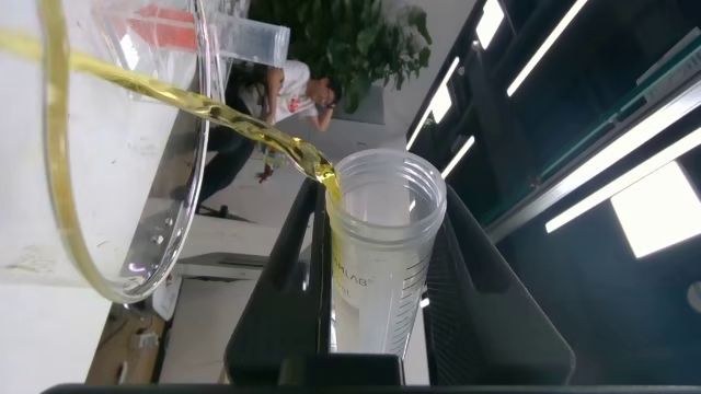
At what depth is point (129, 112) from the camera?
0.953 feet

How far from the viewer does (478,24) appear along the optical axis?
341.2 cm

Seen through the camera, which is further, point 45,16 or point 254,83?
point 254,83

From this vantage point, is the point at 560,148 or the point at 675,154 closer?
the point at 675,154

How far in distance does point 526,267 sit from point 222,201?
10.615 feet

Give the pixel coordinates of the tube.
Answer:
(378, 263)

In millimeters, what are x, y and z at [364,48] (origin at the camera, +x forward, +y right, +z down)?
(2670, 125, -1147)

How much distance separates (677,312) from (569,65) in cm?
241.5

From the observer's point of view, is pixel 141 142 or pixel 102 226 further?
pixel 141 142

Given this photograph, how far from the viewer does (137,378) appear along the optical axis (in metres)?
2.28

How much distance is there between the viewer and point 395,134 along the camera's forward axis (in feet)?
14.21

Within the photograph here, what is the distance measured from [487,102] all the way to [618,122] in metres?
1.69

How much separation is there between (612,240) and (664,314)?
650 millimetres

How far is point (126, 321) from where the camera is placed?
6.608ft

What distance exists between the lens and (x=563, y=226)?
3.27 meters

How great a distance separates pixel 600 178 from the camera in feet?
9.65

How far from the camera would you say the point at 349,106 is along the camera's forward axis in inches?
127.41

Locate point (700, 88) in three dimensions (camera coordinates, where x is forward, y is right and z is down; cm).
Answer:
(209.8, 210.0, -67.2)
